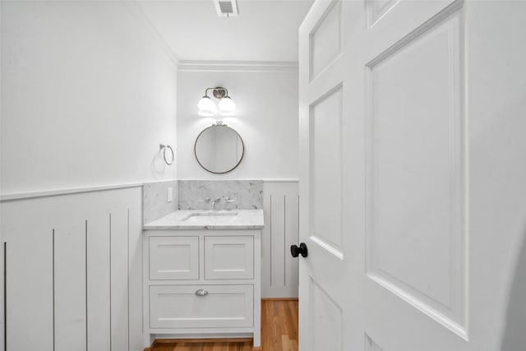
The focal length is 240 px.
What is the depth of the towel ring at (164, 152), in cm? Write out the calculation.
Endpoints: (161, 143), (171, 165)
Actual size: about 20.9 cm
Apparent size = sqrt((171 - 161)^2 + (165 - 143)^2) = 24 px
Depth = focal length * actual size / apparent size = 240 * 20.9 / 24 = 209.0 cm
